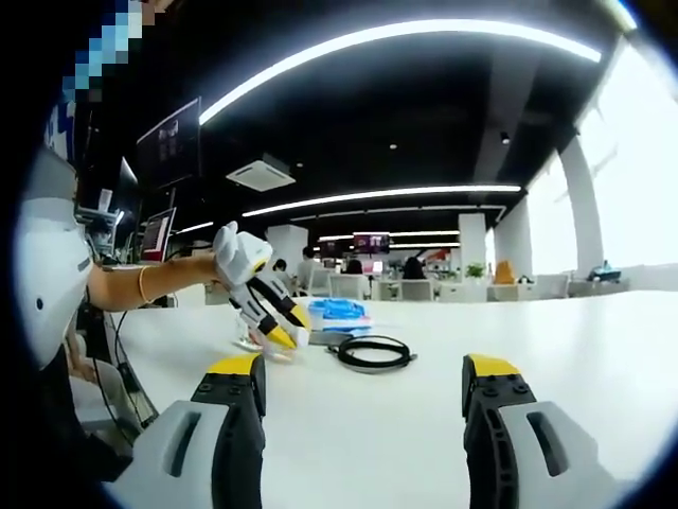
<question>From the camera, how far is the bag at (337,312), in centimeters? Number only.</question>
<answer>47.6</answer>
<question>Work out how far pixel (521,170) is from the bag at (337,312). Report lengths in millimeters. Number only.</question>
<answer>4418</answer>
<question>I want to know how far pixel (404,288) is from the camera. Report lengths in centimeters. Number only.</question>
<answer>291.3</answer>
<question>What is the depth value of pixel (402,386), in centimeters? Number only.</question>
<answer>25.1</answer>
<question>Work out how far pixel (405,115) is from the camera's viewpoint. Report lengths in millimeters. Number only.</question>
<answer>2359</answer>
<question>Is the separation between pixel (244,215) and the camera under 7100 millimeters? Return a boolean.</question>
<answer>True</answer>
